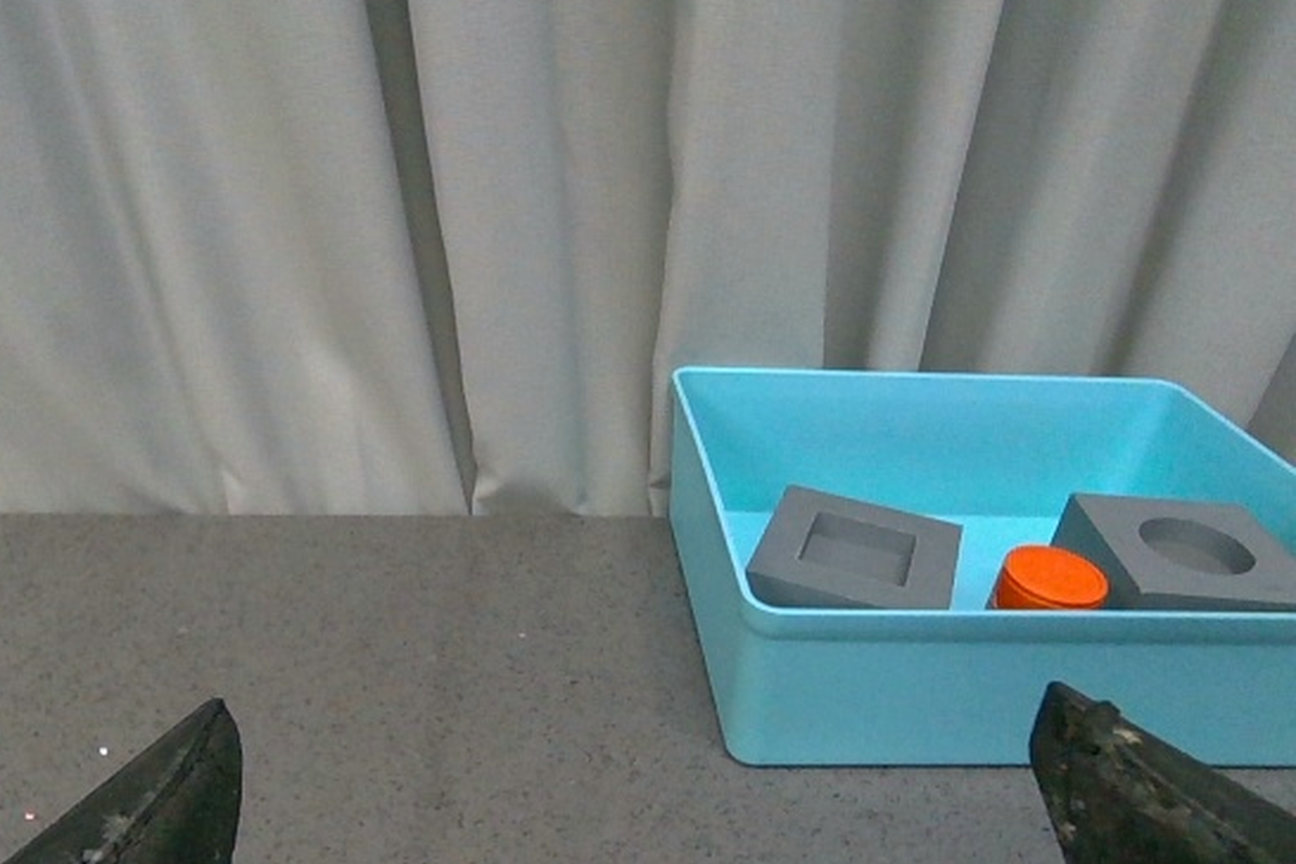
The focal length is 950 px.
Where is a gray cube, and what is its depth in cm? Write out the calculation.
Position in the image: (834, 551)
Edges: (759, 541), (952, 572)
Apparent size = sqrt((952 - 759)**2 + (572 - 541)**2) = 195 px
Actual size ~ 9.0 cm
Depth = focal length * actual size / apparent size = 950 * 9.0 / 195 = 43.8 cm
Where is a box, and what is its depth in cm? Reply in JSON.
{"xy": [1066, 440], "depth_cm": 61.4}
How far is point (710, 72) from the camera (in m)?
0.47
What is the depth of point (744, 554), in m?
0.59
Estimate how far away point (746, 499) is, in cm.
63.0
